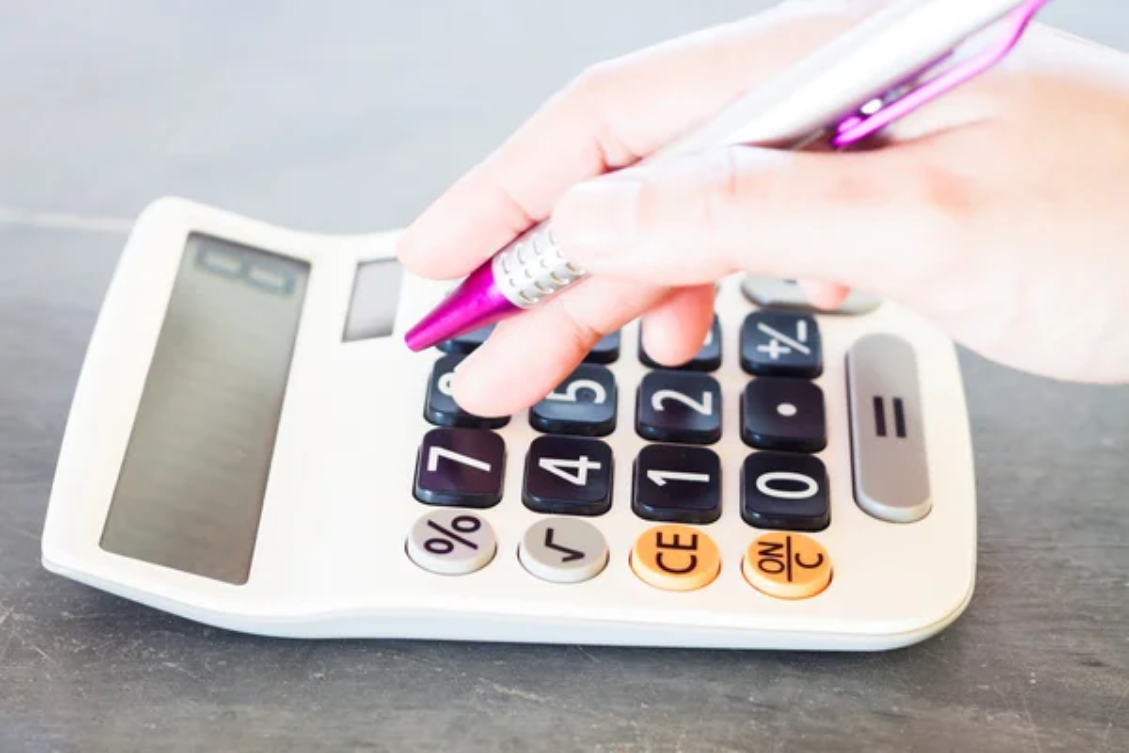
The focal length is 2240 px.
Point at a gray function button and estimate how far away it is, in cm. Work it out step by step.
Position in the image: (887, 430)
Endpoints: (877, 336), (898, 522)
Size in pixels = sqrt((898 - 877)^2 + (522 - 336)^2) = 187 px
Physical size: about 3.0 cm
Depth = focal length * physical size / size in pixels = 2240 * 3.0 / 187 = 35.9 cm
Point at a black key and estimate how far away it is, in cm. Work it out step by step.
Position in the image: (461, 467)
Endpoints: (416, 471), (505, 464)
Size in pixels = sqrt((505 - 416)^2 + (471 - 464)^2) = 89 px
Physical size: about 1.4 cm
Depth = focal length * physical size / size in pixels = 2240 * 1.4 / 89 = 35.2 cm
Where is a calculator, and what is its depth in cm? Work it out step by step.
Position in the image: (524, 507)
Endpoints: (72, 424), (975, 507)
Size in pixels = sqrt((975 - 72)^2 + (507 - 424)^2) = 907 px
Physical size: about 14.0 cm
Depth = focal length * physical size / size in pixels = 2240 * 14.0 / 907 = 34.6 cm
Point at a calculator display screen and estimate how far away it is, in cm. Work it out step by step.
Position in the image: (207, 411)
Endpoints: (174, 565), (249, 249)
Size in pixels = sqrt((249 - 174)^2 + (565 - 249)^2) = 325 px
Physical size: about 5.1 cm
Depth = focal length * physical size / size in pixels = 2240 * 5.1 / 325 = 35.2 cm
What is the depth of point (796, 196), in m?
0.30
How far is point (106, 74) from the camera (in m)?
0.45
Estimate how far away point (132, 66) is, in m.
0.46
